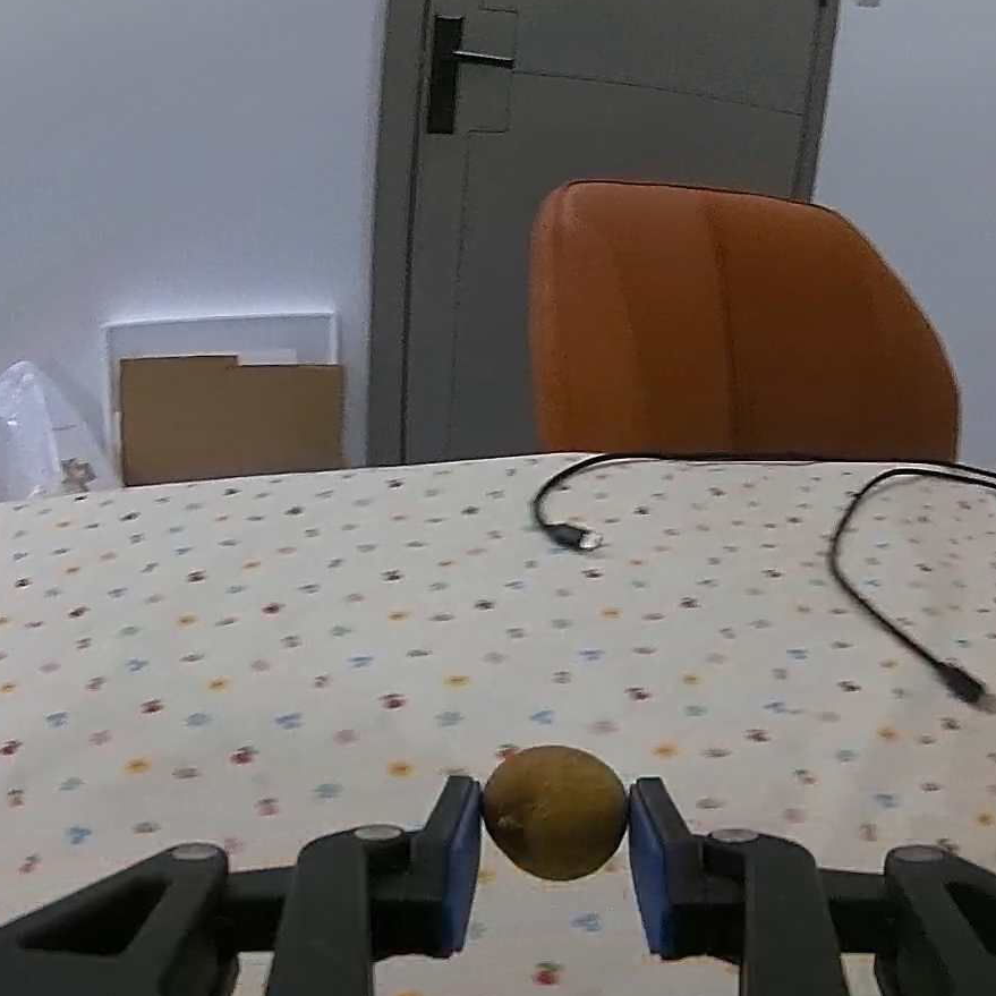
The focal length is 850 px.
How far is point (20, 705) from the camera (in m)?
0.265
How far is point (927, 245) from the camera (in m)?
1.261
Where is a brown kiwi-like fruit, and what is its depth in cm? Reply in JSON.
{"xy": [553, 813], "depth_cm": 14.1}
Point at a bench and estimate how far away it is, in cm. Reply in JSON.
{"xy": [228, 658], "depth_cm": 30.2}
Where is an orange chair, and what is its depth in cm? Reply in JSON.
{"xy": [740, 328], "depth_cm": 67.1}
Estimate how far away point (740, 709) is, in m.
0.306
